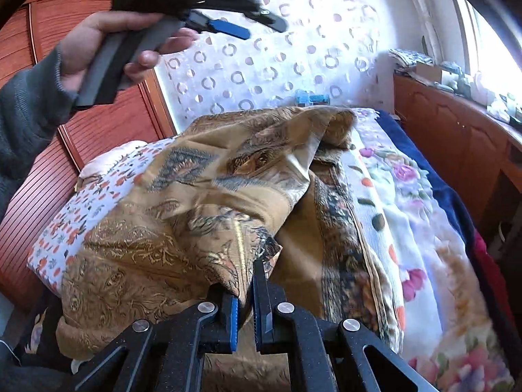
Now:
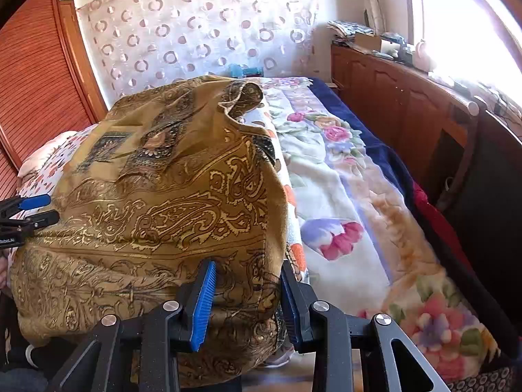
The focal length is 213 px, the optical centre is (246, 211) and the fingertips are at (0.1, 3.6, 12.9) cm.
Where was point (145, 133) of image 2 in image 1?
[231, 158]
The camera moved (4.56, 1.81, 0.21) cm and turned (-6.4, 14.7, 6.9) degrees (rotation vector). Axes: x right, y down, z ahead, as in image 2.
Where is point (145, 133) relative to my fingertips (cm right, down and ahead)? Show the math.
Match in image 1: (231, 158)
Lens distortion: too large to triangulate
Depth ≈ 27.9 cm
Right of the camera ≈ -15.4 cm
Down from the camera ≈ -11.9 cm
From the fingertips = (right, down, depth) - fingertips = (-15.4, -11.9, 27.9) - (0.1, 3.6, 12.9) = (-15.5, -15.5, 15.0) cm
If I closed now, would that point be between the fingertips? no
